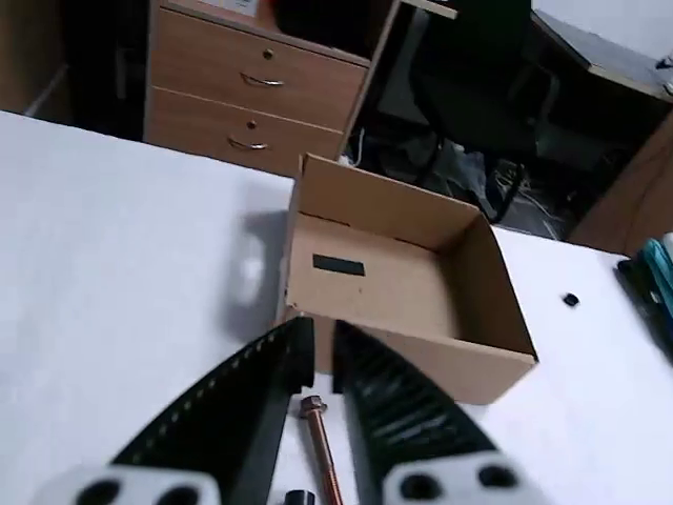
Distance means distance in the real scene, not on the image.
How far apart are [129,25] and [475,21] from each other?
108.4 cm

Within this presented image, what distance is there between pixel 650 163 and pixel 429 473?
190.2 centimetres

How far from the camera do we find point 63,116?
54.27 inches

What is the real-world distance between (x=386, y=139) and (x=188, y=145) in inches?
41.42

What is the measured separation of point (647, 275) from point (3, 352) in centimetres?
64.1

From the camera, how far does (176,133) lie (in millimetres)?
1235

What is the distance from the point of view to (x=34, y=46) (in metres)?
1.14

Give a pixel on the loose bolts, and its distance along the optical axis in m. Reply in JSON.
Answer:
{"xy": [317, 446], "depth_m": 0.300}

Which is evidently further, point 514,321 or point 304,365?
point 514,321

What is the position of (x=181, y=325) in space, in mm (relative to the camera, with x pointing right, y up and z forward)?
(-111, -53, 341)

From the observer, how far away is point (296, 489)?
0.28 metres

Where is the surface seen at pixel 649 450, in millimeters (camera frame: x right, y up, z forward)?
(265, -168, 401)

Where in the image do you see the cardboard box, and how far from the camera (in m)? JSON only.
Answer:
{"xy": [420, 354], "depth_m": 0.330}

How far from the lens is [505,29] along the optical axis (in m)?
1.57

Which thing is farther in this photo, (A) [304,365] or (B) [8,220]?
(B) [8,220]

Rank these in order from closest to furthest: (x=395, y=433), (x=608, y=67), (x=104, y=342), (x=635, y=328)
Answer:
(x=395, y=433), (x=104, y=342), (x=635, y=328), (x=608, y=67)

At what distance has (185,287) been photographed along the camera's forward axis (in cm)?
36.6

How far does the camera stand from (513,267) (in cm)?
53.4

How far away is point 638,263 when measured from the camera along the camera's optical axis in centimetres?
58.7
